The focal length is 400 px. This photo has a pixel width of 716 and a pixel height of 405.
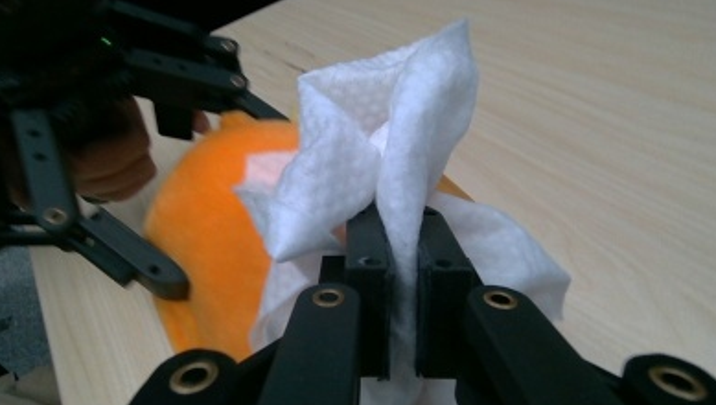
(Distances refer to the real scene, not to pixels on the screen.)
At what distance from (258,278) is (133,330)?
0.15 meters

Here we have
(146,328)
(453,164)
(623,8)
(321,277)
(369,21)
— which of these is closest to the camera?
(321,277)

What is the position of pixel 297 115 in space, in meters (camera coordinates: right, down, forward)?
(-0.051, -0.073, 0.335)

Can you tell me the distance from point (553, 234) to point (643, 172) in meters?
0.07

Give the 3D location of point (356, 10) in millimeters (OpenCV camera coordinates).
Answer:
(-2, -226, 469)

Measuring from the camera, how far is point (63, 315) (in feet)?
0.76

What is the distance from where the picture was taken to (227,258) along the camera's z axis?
125mm

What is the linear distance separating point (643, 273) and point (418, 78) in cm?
17.7

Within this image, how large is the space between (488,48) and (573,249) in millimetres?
222

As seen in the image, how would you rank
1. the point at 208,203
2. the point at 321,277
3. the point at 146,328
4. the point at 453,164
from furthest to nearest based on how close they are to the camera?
1. the point at 453,164
2. the point at 146,328
3. the point at 208,203
4. the point at 321,277

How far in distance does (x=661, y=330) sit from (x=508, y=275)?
0.13 m

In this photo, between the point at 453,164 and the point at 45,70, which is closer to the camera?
the point at 45,70

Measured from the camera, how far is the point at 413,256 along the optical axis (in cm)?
8.7

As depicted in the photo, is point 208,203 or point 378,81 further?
point 208,203

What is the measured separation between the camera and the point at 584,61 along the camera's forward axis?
0.33 metres

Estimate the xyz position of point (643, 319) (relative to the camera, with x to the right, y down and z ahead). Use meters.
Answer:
(0.129, 0.053, 0.181)

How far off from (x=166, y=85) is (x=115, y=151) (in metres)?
0.04

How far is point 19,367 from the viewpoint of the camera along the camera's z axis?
37.49 inches

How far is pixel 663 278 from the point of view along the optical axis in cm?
19.3

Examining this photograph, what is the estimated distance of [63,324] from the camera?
22.7 centimetres

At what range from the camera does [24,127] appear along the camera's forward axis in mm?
145

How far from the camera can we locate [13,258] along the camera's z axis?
3.960 ft

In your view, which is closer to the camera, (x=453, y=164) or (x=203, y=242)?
(x=203, y=242)
